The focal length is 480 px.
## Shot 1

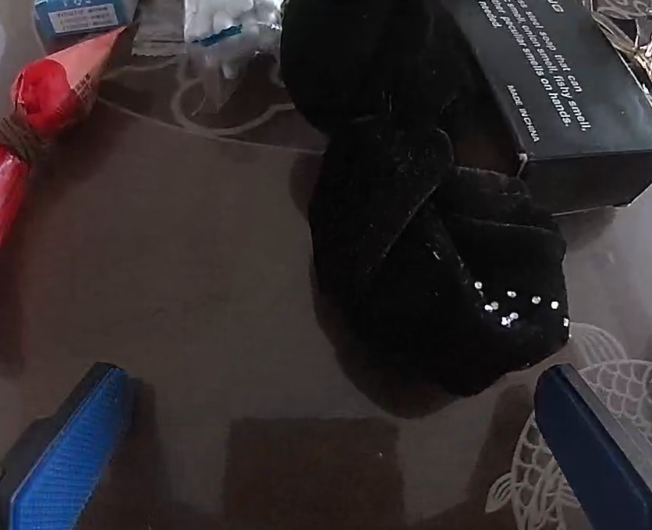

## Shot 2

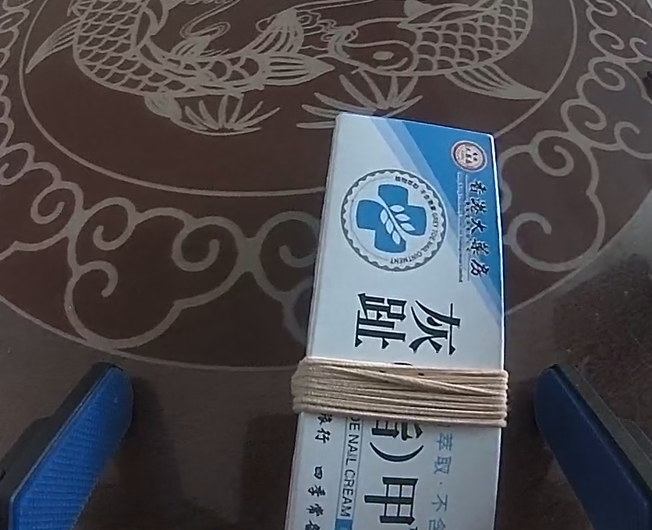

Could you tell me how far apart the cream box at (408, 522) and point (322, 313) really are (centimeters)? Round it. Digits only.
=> 5
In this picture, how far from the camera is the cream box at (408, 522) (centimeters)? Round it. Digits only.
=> 8
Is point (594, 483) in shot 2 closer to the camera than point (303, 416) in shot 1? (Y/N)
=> Y
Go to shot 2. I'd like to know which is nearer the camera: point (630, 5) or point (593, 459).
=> point (593, 459)
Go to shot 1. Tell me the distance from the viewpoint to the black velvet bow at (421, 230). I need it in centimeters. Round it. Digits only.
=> 10
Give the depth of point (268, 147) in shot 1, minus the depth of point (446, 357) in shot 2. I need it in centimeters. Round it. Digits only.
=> 6
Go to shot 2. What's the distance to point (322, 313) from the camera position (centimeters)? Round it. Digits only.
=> 10
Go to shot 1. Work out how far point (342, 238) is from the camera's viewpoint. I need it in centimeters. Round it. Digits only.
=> 11
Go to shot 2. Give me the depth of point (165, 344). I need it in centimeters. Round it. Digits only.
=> 12
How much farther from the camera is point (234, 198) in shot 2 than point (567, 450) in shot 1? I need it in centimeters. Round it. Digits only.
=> 5
